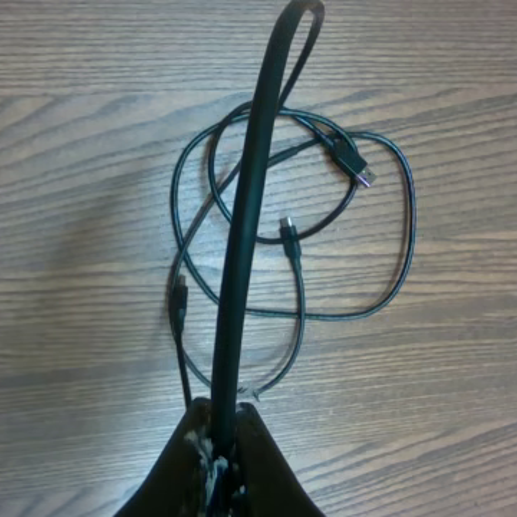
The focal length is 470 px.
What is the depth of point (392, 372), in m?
0.380
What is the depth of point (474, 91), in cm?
37.7
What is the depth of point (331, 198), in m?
0.362
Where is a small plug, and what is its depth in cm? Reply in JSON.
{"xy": [348, 158], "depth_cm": 35.8}
